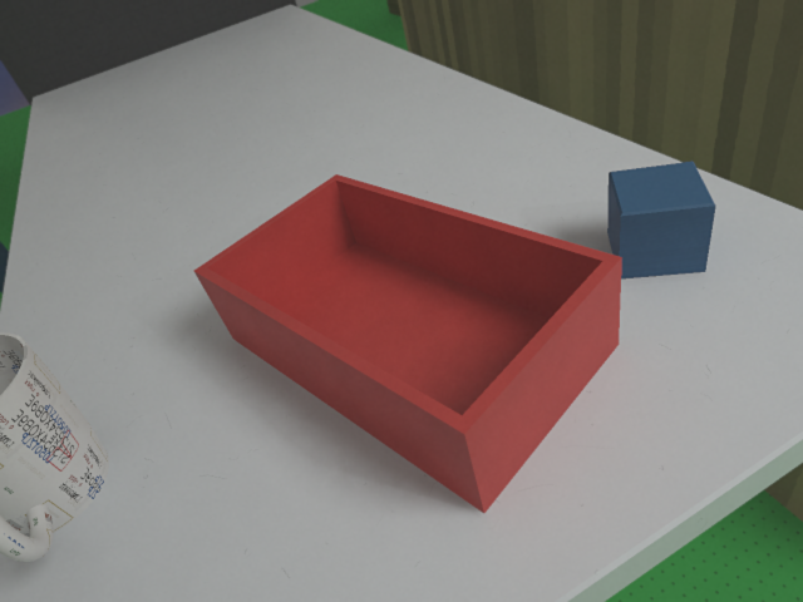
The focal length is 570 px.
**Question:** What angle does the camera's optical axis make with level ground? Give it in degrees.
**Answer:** 39

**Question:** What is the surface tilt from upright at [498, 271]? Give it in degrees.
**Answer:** 0

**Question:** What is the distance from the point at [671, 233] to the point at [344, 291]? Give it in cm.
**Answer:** 21.1

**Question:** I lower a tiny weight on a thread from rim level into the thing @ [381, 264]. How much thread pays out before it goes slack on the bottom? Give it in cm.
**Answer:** 5.5

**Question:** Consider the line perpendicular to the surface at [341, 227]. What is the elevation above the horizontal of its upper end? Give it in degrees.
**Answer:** 0

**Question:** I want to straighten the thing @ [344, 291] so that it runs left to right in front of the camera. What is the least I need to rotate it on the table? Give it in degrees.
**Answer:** 43

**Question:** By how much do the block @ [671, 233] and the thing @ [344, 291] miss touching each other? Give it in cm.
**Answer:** 4.9

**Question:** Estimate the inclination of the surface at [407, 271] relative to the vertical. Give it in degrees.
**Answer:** 89

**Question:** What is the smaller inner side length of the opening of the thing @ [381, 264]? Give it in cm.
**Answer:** 11.2

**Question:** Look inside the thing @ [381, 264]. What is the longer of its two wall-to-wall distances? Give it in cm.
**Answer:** 20.5

